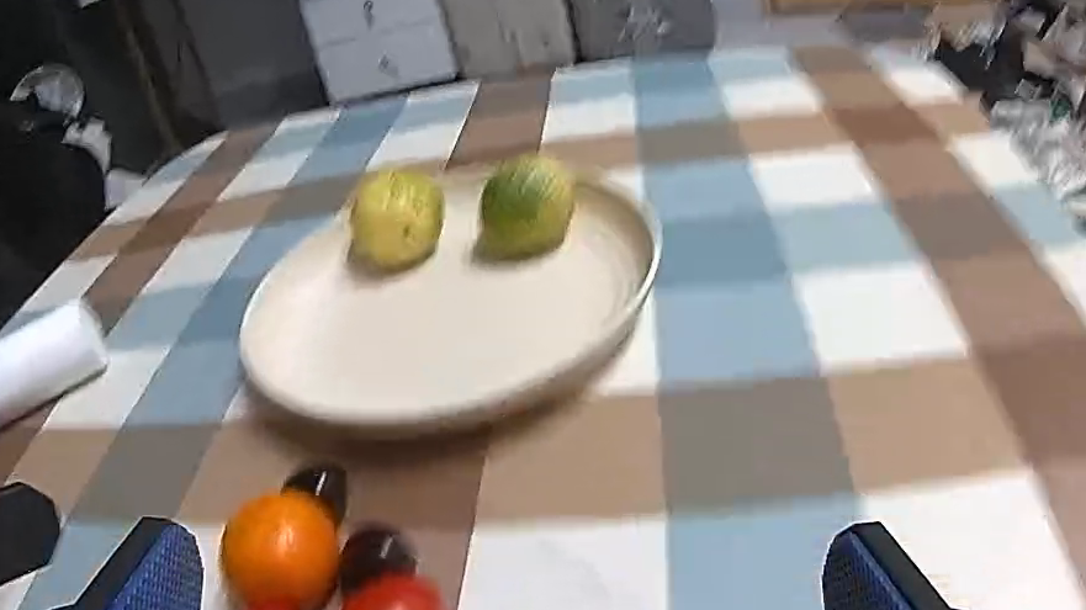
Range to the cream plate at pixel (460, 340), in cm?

33.6 centimeters.

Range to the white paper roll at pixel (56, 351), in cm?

36.4 centimeters.

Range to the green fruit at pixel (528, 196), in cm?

35.6 centimeters.

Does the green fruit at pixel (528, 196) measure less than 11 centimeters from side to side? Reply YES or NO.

YES.

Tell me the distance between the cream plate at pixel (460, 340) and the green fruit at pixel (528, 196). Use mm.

77 millimeters.

